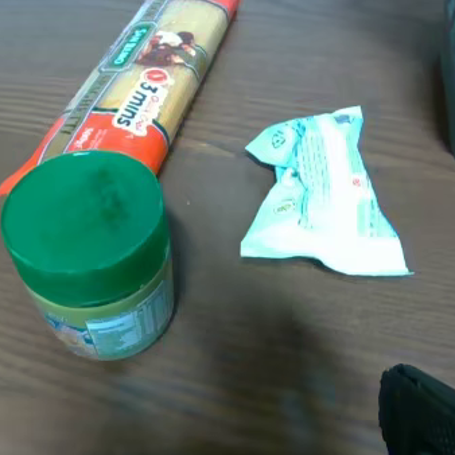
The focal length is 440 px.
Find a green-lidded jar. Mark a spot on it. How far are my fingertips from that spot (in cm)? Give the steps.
Where the fingertips would meet: pixel (161, 386), depth ≈ 9.5 cm
Green-lidded jar: pixel (84, 213), depth ≈ 17.1 cm
Ahead = object depth − fingertip depth = 17.1 − 9.5 = 7.6 cm
Right of the fingertips ≈ -3.1 cm
Down from the fingertips ≈ -4.1 cm
Straight-line distance = √(ahead² + right² + down²) = √(7.6² + (-3.1)² + (-4.1)²) = 9.2 cm
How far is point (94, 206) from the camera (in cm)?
17.3
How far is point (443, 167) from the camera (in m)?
0.289
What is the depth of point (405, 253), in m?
0.249
